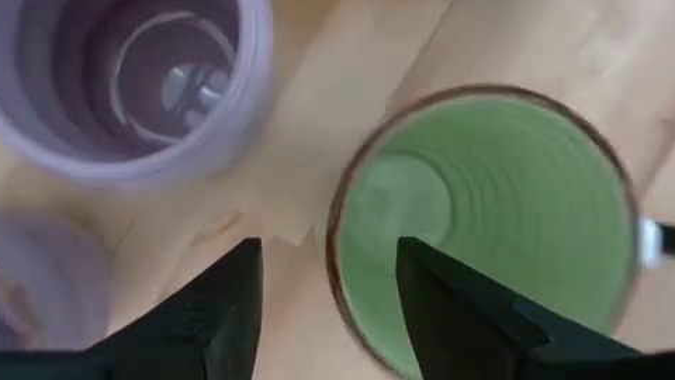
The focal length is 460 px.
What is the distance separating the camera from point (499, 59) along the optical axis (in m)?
0.23

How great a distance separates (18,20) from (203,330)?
11.7cm

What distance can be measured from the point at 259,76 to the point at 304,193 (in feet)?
0.36

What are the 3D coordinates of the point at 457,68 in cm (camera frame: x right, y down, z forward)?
(5.8, -6.0, 22.8)

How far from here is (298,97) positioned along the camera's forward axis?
218 millimetres

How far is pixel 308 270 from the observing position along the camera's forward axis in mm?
226

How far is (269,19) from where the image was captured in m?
0.12

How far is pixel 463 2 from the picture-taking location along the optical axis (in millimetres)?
225

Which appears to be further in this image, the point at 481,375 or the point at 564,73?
the point at 564,73

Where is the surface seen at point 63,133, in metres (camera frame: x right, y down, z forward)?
(-0.078, -0.016, 0.121)

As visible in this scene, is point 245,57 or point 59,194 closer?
point 245,57

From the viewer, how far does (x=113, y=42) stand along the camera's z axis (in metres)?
0.18

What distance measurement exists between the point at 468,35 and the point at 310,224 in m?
0.12

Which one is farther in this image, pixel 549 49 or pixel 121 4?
pixel 549 49

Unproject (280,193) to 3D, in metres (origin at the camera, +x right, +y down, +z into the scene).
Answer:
(-0.028, 0.002, 0.221)

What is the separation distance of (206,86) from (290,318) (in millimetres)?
120

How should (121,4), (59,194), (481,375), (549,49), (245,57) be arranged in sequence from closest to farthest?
1. (481,375)
2. (245,57)
3. (121,4)
4. (59,194)
5. (549,49)

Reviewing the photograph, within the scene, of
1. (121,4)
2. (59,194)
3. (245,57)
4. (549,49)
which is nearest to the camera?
(245,57)

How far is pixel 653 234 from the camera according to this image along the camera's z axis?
0.818 feet

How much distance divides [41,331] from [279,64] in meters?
0.15

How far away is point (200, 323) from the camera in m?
0.06

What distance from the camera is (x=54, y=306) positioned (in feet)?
0.43

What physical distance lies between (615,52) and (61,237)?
0.27m
